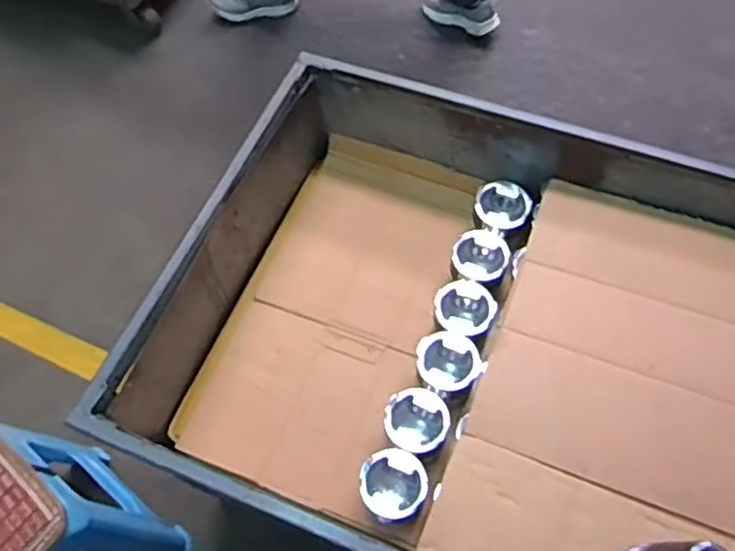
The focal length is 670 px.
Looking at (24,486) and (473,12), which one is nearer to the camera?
(24,486)

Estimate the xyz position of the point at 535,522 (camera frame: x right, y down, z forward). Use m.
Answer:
(0.234, 0.343, 0.926)

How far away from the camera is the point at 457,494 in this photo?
0.948 metres

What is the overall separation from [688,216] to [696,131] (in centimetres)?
97.8

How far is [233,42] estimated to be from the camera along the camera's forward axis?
2.269m

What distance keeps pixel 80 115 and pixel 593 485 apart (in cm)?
159.7

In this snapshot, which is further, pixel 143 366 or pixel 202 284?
pixel 202 284

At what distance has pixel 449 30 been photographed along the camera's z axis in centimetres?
221.1

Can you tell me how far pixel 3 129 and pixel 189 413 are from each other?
1.207m

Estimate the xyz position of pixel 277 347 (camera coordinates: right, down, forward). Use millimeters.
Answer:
(-159, 128, 1183)

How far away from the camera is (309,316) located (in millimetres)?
1234

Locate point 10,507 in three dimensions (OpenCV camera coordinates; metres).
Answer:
(-0.591, 0.384, 1.103)

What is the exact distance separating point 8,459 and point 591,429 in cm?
94.5

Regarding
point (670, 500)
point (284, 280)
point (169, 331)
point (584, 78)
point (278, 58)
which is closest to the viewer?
point (670, 500)

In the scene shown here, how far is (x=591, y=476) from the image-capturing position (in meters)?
0.944

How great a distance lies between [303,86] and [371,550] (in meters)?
0.815

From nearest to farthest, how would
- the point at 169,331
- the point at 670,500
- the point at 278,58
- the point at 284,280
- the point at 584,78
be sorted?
the point at 670,500
the point at 169,331
the point at 284,280
the point at 584,78
the point at 278,58

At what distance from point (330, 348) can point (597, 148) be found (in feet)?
1.887

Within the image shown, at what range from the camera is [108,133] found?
5.950 feet

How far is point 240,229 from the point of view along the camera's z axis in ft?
3.803

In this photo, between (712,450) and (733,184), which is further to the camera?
(733,184)

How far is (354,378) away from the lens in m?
1.172
